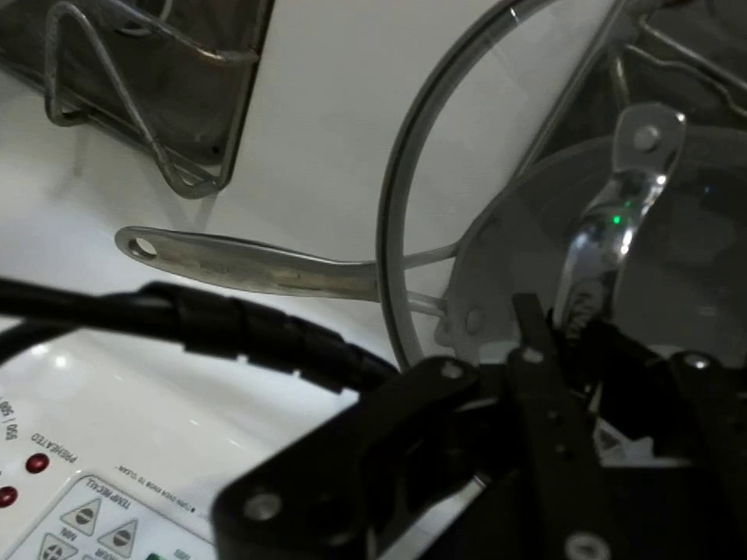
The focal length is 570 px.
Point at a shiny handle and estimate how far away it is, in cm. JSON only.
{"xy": [648, 141], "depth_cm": 15.5}
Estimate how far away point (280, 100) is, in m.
0.355
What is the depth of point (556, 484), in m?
0.081
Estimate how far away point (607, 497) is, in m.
0.078
